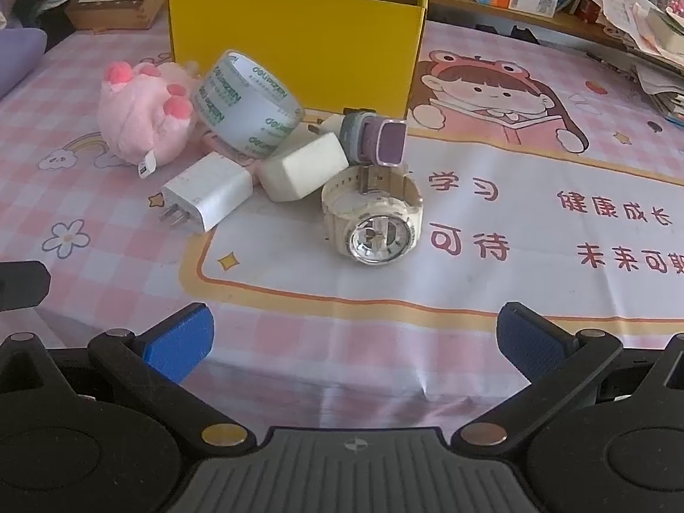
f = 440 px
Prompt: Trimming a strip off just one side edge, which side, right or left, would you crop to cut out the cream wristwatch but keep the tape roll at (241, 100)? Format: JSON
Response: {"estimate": "right"}

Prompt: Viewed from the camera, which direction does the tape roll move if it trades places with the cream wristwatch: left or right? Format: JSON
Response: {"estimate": "right"}

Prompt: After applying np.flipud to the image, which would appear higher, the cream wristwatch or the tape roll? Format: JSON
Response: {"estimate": "the cream wristwatch"}

